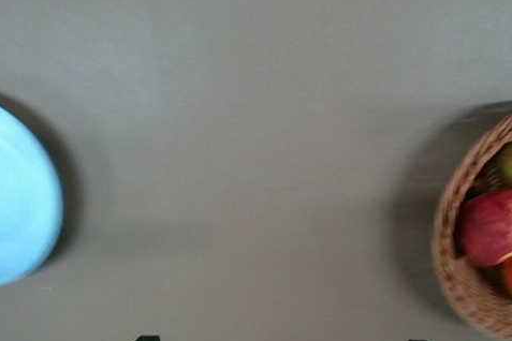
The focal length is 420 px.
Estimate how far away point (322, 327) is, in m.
0.468
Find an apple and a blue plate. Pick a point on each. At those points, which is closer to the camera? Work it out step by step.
Apple: at (500, 224), depth: about 35.3 cm
Blue plate: at (0, 208), depth: about 41.5 cm
Compare the depths: 35.3 < 41.5
Answer: apple
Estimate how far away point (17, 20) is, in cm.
37.5
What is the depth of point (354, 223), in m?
0.435
